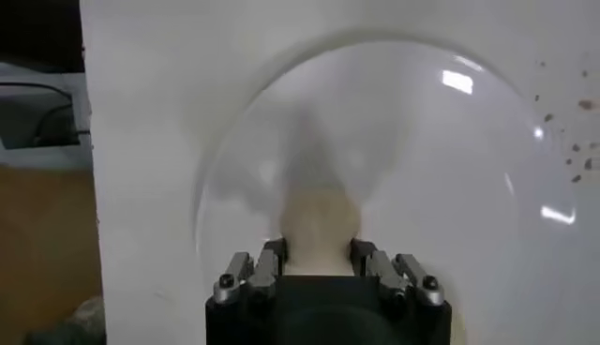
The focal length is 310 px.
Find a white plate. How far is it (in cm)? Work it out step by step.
Location: (390, 120)
Edges: (219, 149), (574, 219)
Size in the image = √((574 − 219)² + (219 − 149)²) = 362 px
Real size ≈ 30.2 cm
Distance from the camera = focal length × real size / size in the image = 310 × 30.2 / 362 = 25.9 cm
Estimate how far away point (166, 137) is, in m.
0.257
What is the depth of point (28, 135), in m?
0.748
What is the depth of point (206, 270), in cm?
23.7
